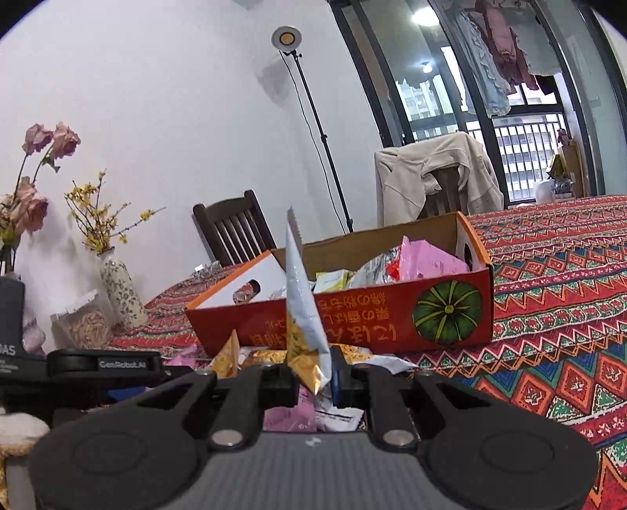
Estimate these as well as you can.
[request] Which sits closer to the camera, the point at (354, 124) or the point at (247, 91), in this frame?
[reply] The point at (247, 91)
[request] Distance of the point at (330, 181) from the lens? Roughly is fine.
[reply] 6 feet
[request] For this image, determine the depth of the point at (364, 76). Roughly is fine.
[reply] 5 feet
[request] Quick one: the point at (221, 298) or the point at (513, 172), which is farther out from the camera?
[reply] The point at (513, 172)
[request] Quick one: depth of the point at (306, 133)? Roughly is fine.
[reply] 6 feet
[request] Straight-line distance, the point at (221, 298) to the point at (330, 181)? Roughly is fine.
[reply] 5 feet
